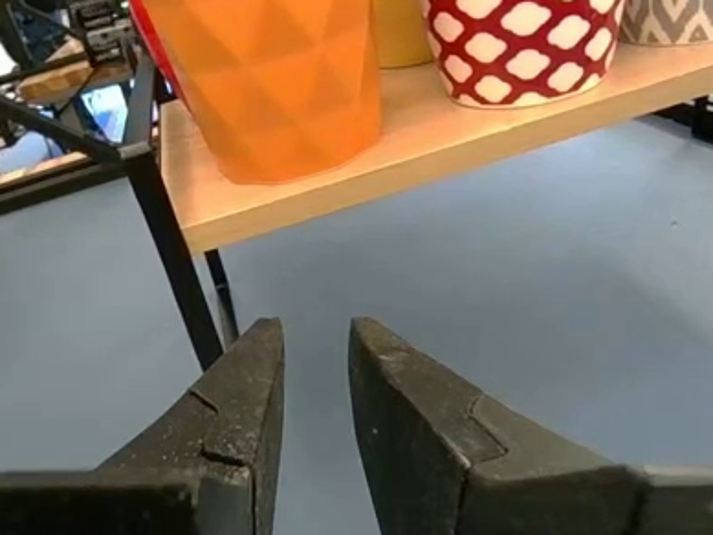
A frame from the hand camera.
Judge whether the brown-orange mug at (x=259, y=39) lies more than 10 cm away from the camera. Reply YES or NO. YES
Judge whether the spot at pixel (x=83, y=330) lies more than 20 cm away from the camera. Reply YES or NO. YES
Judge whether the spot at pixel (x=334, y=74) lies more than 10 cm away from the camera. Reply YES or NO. YES
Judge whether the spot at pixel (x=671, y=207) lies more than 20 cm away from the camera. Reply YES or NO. YES
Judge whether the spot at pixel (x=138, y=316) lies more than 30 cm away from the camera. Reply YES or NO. YES
